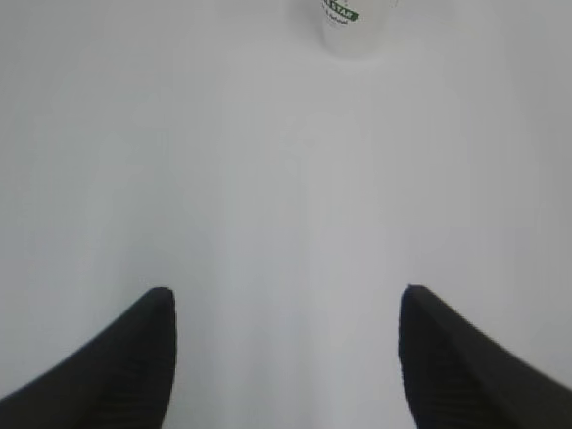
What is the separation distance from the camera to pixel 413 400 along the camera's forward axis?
108mm

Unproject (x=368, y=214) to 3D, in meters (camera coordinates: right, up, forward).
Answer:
(0.066, 0.000, 0.388)

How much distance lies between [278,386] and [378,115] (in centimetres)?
25.0

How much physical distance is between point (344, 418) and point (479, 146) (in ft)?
0.831

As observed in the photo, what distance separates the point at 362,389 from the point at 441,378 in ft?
0.808

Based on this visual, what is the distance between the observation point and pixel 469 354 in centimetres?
8.6

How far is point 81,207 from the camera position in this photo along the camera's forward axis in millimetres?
388

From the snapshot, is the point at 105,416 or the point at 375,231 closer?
the point at 105,416

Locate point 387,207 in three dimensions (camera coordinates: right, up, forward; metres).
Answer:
(0.082, 0.006, 0.391)

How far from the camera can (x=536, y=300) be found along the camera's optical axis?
0.355m

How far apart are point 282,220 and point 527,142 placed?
0.226 metres

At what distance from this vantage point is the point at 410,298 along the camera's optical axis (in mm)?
112

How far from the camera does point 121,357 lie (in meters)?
0.086

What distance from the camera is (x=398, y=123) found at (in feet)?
1.422

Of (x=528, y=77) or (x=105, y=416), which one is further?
(x=528, y=77)

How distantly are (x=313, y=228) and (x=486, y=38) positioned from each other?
28.0cm

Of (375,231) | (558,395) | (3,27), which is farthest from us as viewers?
(3,27)

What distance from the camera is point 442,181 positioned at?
403mm

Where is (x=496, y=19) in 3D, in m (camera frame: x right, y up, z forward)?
(0.218, 0.203, 0.500)

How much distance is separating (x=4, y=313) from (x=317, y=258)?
8.99 inches

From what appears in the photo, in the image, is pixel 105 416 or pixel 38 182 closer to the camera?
pixel 105 416

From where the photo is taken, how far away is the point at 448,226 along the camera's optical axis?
38.3 cm

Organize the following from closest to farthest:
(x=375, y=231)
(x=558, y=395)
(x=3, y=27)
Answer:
(x=558, y=395) < (x=375, y=231) < (x=3, y=27)
